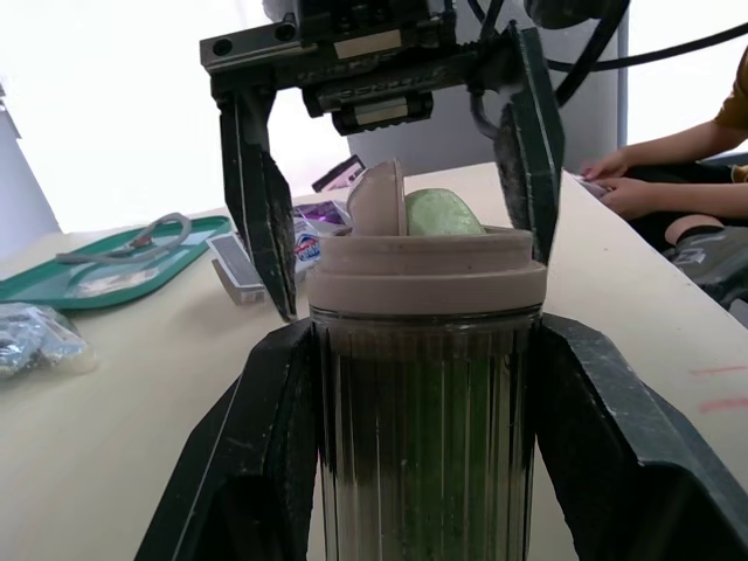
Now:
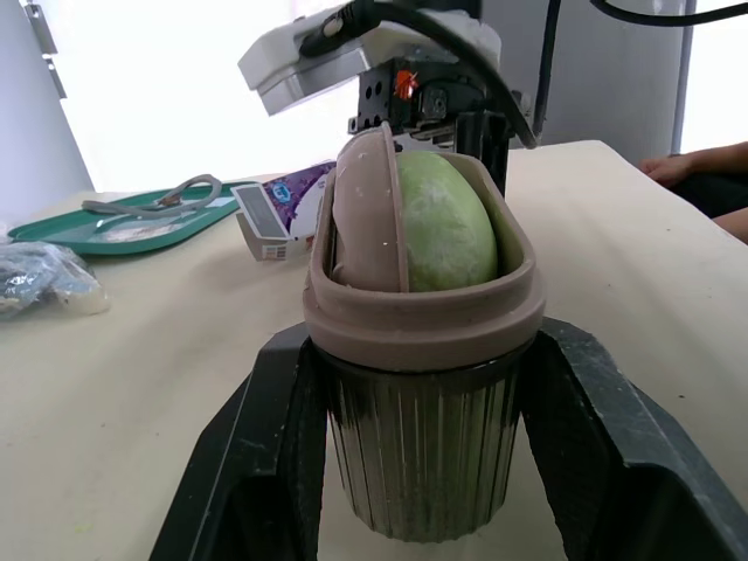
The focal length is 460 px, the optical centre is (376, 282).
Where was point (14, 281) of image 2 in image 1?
[6, 350]
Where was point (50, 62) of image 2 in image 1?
[2, 104]
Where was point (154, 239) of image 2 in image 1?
[132, 288]
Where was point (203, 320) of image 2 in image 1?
[193, 373]
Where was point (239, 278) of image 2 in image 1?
[221, 325]
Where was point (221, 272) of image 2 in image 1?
[203, 319]
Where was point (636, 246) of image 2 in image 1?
[579, 269]
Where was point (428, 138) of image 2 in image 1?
hidden
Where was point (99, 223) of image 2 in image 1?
[72, 273]
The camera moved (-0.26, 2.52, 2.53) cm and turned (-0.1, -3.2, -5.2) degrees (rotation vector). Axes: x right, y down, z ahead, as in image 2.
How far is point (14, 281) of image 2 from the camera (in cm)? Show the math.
Match in image 1: (6, 350)
Lens distortion: too large to triangulate
Depth by eye ≈ 32.2 cm
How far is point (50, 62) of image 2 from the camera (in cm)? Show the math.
Match in image 1: (2, 104)
Lens distortion: too large to triangulate
Depth by eye ≈ 89.6 cm
